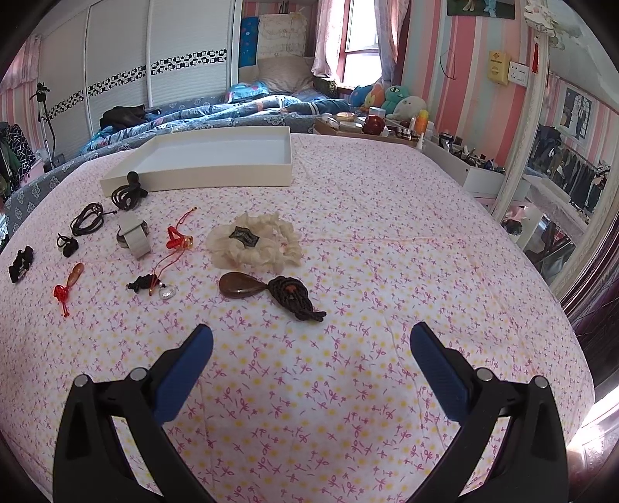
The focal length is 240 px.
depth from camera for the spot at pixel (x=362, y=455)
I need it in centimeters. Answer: Its depth is about 10.0 cm.
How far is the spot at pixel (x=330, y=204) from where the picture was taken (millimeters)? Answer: About 298 mm from the camera.
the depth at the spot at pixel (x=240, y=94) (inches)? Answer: 73.3 in from the camera.
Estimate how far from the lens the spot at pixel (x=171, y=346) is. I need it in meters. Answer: 0.142 m from the camera.
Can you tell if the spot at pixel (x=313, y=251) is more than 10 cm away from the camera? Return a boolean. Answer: true
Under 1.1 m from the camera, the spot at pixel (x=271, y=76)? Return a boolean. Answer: false
